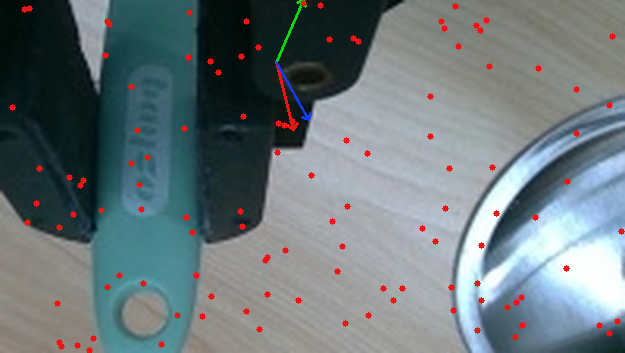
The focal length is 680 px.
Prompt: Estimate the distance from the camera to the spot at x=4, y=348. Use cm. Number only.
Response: 28.5

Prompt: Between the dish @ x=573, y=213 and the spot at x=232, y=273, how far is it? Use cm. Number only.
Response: 13.6

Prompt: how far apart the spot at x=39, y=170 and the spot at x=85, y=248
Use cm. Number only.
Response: 20.7

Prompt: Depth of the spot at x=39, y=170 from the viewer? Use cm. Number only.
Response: 7.9

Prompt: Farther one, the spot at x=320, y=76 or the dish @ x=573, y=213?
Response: dish @ x=573, y=213

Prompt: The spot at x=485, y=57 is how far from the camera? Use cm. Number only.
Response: 26.4

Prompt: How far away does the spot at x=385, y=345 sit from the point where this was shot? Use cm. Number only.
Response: 29.7

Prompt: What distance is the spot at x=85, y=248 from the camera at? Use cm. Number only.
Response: 27.4

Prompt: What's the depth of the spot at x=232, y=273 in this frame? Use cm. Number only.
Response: 28.2

